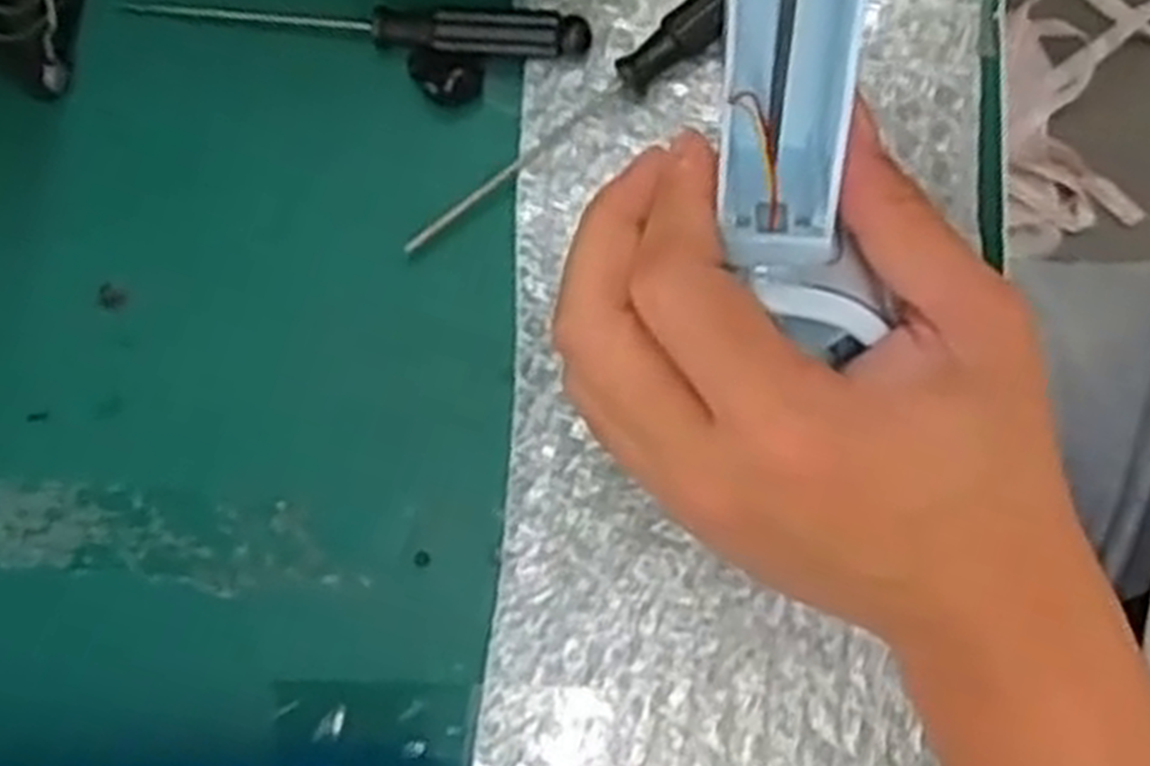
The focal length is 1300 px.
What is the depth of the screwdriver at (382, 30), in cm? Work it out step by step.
Edges: (133, 15), (587, 21)
True span across the view ~ 12.5 cm
Span in pixels = sqrt((587 - 133)**2 + (21 - 15)**2) = 454 px
Depth = focal length * true span / span in pixels = 1300 * 12.5 / 454 = 35.8 cm
